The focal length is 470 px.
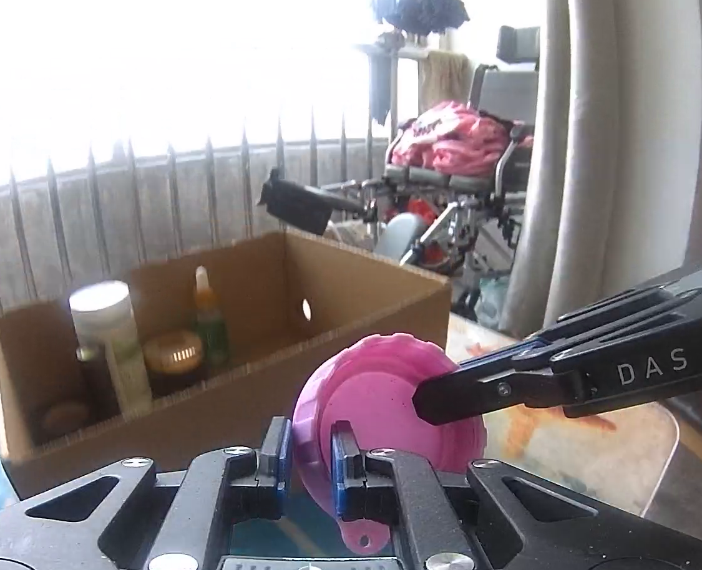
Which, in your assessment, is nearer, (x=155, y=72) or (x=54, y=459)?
(x=54, y=459)

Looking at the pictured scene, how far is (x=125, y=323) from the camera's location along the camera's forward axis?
311mm

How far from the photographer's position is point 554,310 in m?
1.20

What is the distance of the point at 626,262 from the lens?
3.661 ft

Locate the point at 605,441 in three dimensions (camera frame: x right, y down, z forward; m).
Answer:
(0.227, 0.132, 0.349)

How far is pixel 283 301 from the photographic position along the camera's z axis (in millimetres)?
476

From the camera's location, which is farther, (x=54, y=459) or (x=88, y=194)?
(x=88, y=194)

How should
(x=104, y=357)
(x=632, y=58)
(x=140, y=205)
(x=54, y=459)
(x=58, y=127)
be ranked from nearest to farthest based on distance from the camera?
(x=54, y=459), (x=104, y=357), (x=632, y=58), (x=58, y=127), (x=140, y=205)

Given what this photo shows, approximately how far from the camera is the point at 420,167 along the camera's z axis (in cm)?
149.6

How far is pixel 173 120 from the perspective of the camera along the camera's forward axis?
1632mm

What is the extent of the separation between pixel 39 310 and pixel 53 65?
1.50 meters

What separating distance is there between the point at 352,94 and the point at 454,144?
834 millimetres

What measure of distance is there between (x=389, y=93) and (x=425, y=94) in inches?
8.55

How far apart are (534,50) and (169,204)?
162.0cm

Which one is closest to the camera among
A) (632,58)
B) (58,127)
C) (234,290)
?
(234,290)

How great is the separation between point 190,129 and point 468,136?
1.04 m

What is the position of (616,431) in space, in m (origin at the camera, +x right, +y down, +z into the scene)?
(0.245, 0.128, 0.359)

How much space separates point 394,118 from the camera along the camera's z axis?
2.15 metres

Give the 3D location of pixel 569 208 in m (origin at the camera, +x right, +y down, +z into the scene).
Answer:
(0.578, -0.207, 1.125)

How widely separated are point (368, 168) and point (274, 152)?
1.600 feet

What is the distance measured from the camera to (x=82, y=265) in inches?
61.84

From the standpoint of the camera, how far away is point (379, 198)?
166.2 cm

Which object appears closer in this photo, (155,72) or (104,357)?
(104,357)
